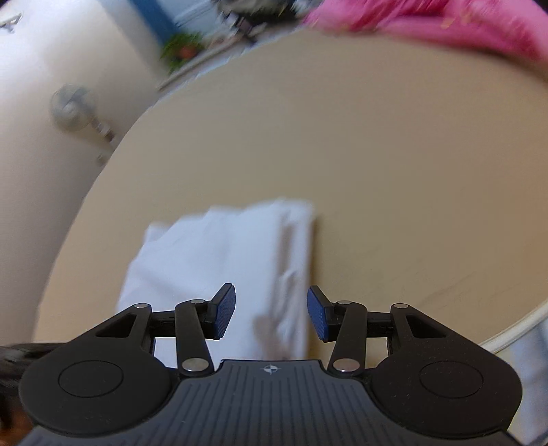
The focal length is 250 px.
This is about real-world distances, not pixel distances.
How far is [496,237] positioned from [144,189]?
2.309 ft

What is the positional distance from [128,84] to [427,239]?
2.515m

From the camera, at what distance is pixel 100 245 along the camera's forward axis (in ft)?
1.786

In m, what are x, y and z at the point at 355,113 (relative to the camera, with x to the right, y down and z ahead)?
(0.148, -0.213, 0.421)

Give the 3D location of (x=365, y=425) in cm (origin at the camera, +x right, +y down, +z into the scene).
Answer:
(1.8, 3.9, 3.8)

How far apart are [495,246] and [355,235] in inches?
6.34

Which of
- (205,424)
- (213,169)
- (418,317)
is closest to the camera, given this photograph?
(205,424)

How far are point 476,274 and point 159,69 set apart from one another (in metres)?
2.632

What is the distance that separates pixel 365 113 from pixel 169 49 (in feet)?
7.937

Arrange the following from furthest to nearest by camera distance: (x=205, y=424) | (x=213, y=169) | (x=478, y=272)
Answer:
(x=213, y=169), (x=478, y=272), (x=205, y=424)

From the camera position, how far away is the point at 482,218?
0.700ft

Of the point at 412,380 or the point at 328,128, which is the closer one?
the point at 412,380

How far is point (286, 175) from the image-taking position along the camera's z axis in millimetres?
392

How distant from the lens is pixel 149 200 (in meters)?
0.545

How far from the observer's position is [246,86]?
76.6 cm

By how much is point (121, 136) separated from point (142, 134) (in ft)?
4.816

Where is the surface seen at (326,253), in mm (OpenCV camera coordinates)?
(58, 25, 279)

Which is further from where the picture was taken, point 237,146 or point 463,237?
point 237,146

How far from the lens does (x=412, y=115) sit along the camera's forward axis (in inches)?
14.07

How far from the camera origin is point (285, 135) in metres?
0.468

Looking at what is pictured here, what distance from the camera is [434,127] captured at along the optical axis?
32.1 centimetres

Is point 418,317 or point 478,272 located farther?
point 478,272

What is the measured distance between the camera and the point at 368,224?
0.277 m
